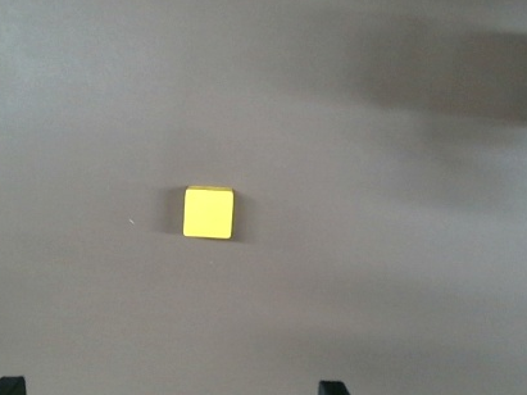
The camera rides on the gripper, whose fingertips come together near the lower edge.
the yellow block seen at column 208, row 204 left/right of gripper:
right
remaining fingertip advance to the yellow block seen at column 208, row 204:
14.0 in
